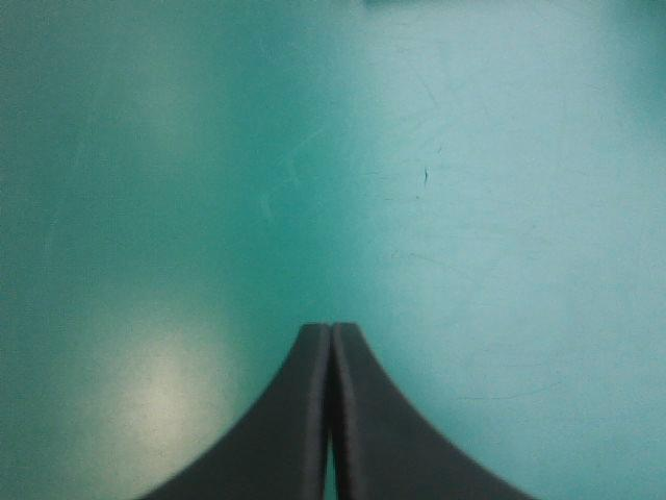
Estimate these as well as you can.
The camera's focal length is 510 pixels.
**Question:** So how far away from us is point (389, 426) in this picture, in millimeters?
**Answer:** 76

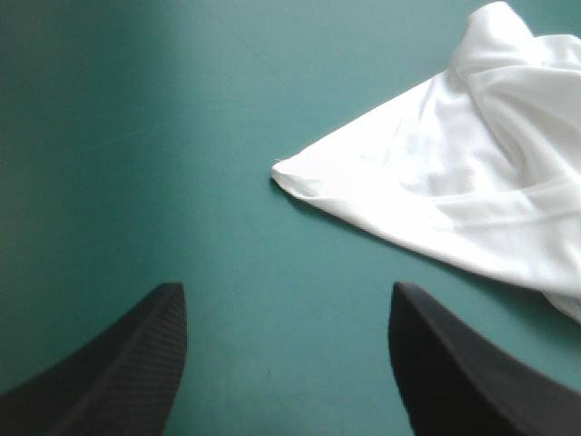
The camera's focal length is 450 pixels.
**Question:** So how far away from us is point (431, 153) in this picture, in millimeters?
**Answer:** 323

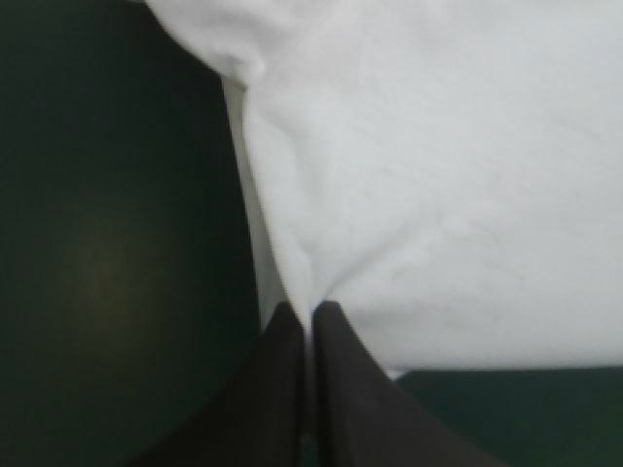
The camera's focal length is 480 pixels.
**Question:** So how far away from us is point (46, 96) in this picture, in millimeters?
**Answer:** 179

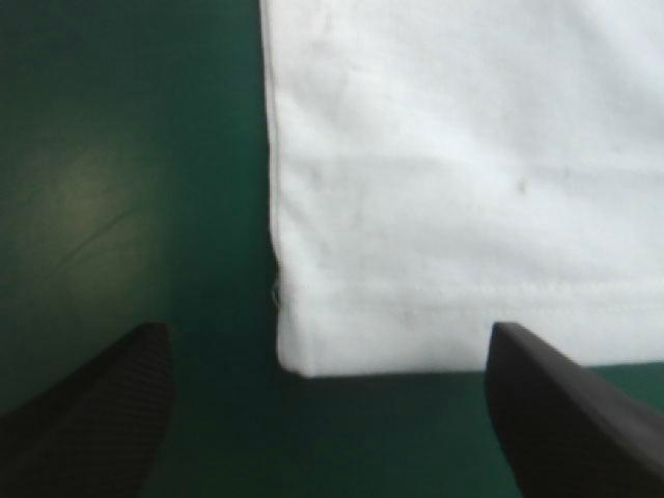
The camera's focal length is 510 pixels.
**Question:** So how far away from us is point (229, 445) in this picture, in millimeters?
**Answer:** 152

